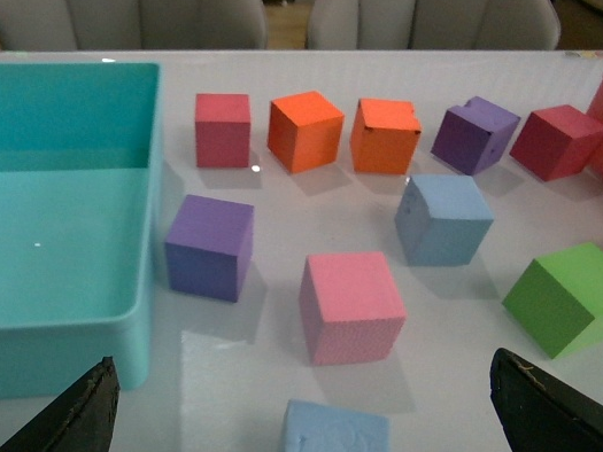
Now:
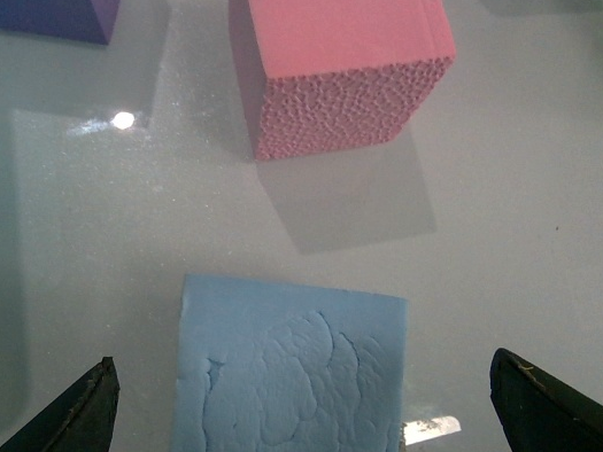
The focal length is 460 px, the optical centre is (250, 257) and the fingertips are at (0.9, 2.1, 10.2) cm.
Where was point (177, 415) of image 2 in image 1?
out of view
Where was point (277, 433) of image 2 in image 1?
out of view
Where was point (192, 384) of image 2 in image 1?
[292, 446]
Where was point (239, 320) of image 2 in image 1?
[313, 420]
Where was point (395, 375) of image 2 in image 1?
out of view
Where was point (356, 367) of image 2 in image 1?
[367, 447]
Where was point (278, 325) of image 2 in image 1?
[331, 425]
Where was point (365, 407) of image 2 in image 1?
out of view
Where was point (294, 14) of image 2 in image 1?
[335, 295]
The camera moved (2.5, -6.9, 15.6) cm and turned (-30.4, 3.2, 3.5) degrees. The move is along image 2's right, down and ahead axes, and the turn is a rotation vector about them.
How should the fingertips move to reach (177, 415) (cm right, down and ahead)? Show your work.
In image 1: out of view, so can't triangulate
Estimated depth: about 11.1 cm
Right of the camera = (x - centre x) * depth / focal length = (177 - 250) * 11.1 / 460 = -1.8 cm
Down from the camera = (y - centre y) * depth / focal length = (415 - 257) * 11.1 / 460 = 3.8 cm
From the fingertips = (right, down, depth) - fingertips = (-1.8, 3.8, 11.1) - (0.9, 2.1, 10.2) = (-2.7, 1.7, 0.9) cm
Between the fingers? no
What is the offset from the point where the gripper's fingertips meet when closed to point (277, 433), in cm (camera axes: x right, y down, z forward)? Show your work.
In image 1: out of view, so can't triangulate
Estimated depth: about 11.1 cm
Right of the camera = (x - centre x) * depth / focal length = (277 - 250) * 11.1 / 460 = 0.7 cm
Down from the camera = (y - centre y) * depth / focal length = (433 - 257) * 11.1 / 460 = 4.2 cm
From the fingertips = (right, down, depth) - fingertips = (0.7, 4.2, 11.1) - (0.9, 2.1, 10.2) = (-0.2, 2.1, 0.9) cm
Between the fingers? no
